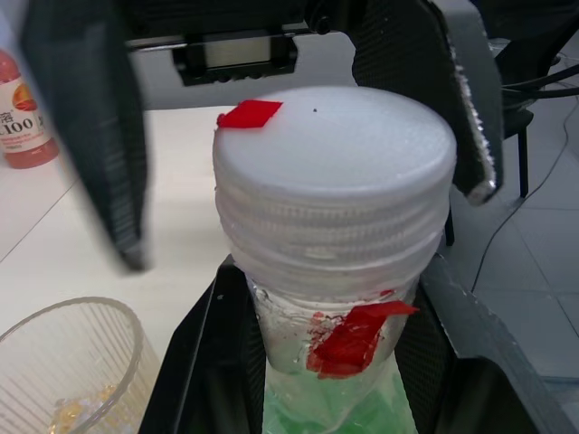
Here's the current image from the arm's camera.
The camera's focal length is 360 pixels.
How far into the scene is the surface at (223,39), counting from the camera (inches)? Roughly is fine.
Around 4 in
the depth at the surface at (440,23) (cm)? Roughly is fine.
Around 6 cm
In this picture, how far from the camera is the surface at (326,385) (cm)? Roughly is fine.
Around 7 cm
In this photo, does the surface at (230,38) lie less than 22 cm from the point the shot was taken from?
Yes
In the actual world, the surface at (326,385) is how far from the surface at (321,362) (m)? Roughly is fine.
Around 0.01 m
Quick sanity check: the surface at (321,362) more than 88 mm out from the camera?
No
